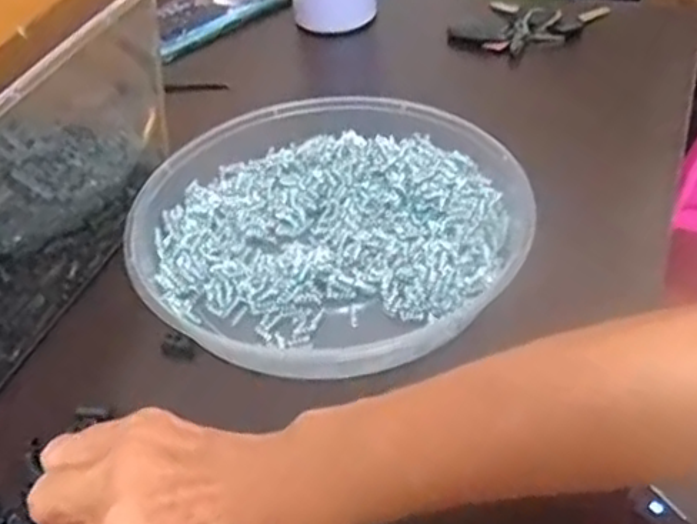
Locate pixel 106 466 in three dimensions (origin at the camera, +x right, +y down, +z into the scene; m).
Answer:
(-0.092, 0.077, 0.299)

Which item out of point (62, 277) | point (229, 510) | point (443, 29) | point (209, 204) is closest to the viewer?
point (229, 510)

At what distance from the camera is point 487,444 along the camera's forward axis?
0.315 metres

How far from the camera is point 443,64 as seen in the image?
693 millimetres

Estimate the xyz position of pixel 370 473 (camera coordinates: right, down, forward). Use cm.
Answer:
(0.9, 8.2, 31.1)

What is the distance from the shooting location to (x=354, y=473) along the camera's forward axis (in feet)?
1.017

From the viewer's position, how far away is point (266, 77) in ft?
2.431

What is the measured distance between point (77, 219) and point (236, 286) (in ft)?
0.332

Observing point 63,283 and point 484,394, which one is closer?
point 484,394

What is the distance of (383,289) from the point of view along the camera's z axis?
46.6cm

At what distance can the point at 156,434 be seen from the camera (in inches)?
12.25

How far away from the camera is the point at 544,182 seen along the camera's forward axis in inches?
26.23

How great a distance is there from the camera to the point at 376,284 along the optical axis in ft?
1.541

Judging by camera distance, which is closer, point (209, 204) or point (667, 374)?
point (667, 374)

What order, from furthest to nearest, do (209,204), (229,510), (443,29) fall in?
(443,29) → (209,204) → (229,510)

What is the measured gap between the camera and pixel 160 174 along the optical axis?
52.1 cm

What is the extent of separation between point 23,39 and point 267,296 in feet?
1.444

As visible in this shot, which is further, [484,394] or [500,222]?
[500,222]

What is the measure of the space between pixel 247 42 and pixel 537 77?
0.258 metres

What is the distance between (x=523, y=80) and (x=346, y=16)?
6.67 inches

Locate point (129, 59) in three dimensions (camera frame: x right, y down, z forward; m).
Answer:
(-0.176, -0.163, 0.651)

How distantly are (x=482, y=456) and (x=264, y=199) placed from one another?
0.888ft

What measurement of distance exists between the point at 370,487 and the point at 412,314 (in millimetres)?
154
